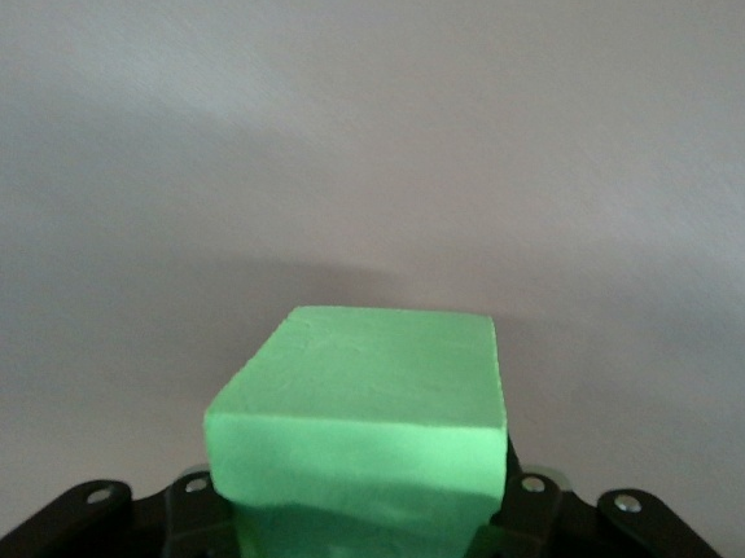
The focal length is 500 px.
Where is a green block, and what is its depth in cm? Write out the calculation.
Pixel: (364, 418)
Opposite edges: (205, 435), (505, 435)
Size in the image = 505 - 205 = 300 px
True size ≈ 6.0 cm
Distance = focal length * true size / size in the image = 500 * 6.0 / 300 = 10.0 cm
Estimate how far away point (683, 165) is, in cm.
21.0
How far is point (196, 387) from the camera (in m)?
0.23
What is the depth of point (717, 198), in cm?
21.2
